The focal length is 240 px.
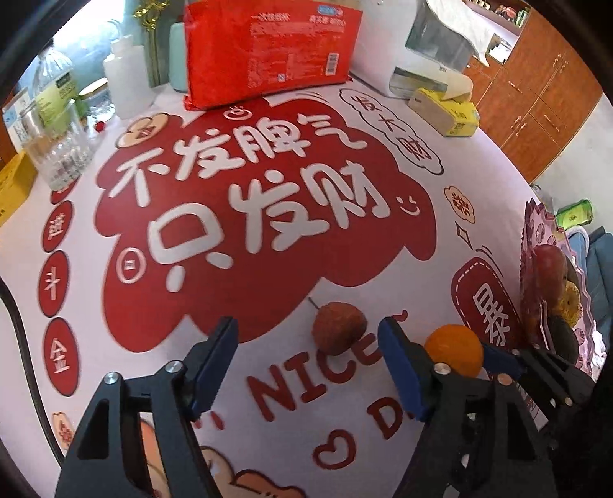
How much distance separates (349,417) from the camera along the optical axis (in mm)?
125

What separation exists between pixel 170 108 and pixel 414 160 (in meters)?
0.330

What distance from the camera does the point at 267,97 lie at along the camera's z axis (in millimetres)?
267

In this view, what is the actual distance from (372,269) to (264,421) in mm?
131

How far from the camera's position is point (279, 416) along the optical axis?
0.119 meters

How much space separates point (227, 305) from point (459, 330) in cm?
14.9

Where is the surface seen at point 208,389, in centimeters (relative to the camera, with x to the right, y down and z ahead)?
(-3.6, 4.8, 7.3)

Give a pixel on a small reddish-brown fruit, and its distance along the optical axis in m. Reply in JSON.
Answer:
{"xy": [337, 327], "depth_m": 0.125}

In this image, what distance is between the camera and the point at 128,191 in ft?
0.546

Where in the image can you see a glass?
[58,152]

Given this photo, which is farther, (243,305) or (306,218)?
(306,218)

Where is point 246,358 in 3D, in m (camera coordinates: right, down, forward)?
(-0.036, 0.060, 0.132)

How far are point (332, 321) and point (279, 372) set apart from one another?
0.047 m

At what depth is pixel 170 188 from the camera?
17.5cm

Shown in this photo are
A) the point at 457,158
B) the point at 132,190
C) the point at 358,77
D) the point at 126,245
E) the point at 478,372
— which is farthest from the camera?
the point at 358,77

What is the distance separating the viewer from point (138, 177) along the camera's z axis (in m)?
0.175

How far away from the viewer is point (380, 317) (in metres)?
0.158

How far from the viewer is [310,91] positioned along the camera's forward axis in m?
0.294

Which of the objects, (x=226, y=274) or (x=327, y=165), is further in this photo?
(x=327, y=165)
